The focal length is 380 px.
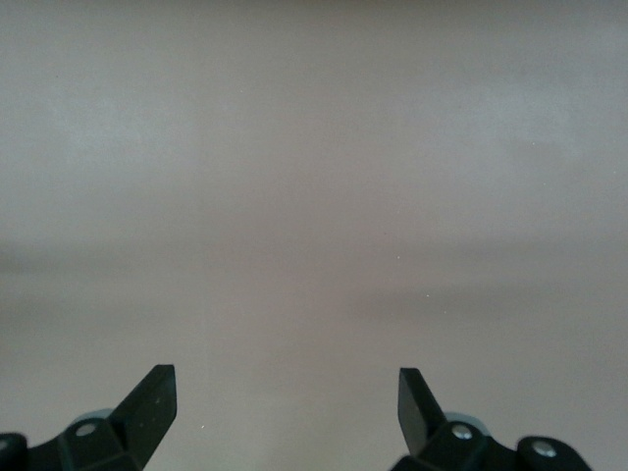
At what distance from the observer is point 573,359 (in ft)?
2.045

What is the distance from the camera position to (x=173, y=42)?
521mm

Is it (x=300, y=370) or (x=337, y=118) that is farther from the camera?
(x=300, y=370)

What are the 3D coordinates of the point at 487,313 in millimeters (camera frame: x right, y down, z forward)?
(274, 123, 607)

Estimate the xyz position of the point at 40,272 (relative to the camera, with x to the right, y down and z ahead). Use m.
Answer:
(-0.416, 0.053, 0.567)

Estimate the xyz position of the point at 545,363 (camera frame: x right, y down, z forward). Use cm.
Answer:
(37.9, 21.0, 62.4)

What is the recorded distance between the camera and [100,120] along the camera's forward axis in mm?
535

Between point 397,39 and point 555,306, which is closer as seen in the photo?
point 397,39

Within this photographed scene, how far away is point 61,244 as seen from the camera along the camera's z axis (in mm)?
562

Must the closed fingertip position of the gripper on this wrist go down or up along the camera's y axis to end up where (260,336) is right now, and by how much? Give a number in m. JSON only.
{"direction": "down", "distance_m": 0.096}

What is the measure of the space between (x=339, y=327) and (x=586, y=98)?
505mm

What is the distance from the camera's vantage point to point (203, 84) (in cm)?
53.2

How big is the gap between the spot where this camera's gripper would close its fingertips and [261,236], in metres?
0.419

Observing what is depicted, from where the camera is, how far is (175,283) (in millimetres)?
579

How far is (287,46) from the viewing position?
0.528 meters

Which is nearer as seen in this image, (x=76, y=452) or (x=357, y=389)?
(x=76, y=452)

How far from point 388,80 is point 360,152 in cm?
10.8

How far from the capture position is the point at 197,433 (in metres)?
0.621

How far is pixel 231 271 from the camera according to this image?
0.579m

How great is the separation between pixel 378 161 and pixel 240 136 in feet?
0.667

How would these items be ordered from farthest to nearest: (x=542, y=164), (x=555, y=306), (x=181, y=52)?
(x=555, y=306) → (x=542, y=164) → (x=181, y=52)

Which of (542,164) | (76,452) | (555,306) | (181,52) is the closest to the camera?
(76,452)

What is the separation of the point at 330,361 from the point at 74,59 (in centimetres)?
57.8

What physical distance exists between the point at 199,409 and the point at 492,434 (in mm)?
491

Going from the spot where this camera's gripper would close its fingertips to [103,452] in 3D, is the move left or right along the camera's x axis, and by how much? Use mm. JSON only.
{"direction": "left", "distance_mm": 46}

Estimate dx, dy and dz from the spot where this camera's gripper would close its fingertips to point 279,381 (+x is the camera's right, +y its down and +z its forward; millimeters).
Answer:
(-50, 173, 448)

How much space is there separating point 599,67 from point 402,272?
413mm
